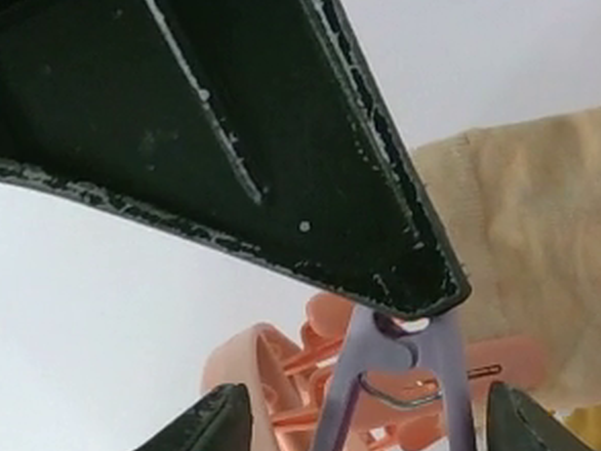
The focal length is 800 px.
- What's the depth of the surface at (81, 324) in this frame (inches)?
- Maybe 21.9 inches.
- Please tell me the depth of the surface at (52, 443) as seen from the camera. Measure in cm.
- The depth is 55.3 centimetres.
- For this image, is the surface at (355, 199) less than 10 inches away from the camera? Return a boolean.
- True
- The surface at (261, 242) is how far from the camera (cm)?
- Close to 13.3 centimetres.
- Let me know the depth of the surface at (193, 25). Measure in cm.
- Around 12.5 centimetres.
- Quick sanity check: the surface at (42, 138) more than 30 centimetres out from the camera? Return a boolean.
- False
